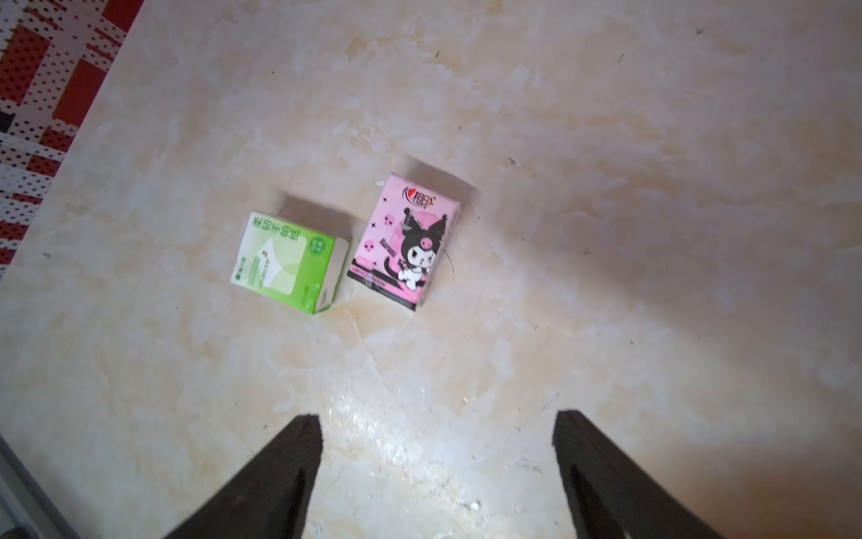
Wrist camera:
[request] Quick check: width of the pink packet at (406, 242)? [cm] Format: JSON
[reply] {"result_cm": 5.2}
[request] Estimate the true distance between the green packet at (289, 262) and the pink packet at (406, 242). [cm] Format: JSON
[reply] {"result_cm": 8.6}
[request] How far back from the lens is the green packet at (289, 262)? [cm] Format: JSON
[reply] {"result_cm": 21.3}
